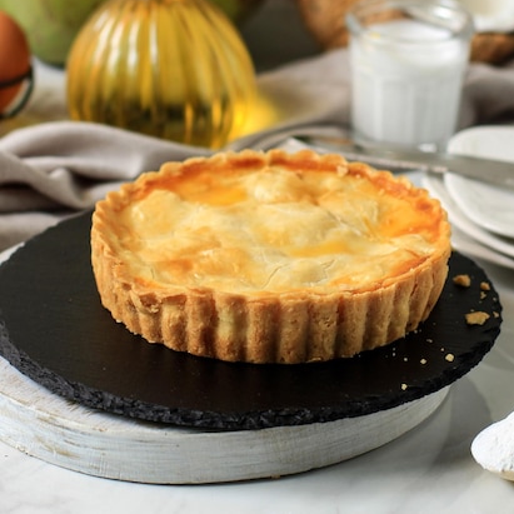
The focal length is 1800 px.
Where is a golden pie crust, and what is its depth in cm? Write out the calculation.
Location: (269, 255)
Opposite edges: (91, 255), (449, 255)
Size in the image = 449 - 91 = 358 px
Actual size: about 14.4 cm
Distance from the camera = focal length * actual size / size in the image = 1800 * 14.4 / 358 = 72.4 cm
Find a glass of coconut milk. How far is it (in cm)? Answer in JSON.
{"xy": [408, 68], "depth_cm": 94.0}
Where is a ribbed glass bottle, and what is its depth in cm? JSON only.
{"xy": [161, 54], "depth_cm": 92.9}
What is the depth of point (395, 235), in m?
0.748
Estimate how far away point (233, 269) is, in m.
0.717
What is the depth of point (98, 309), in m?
0.731
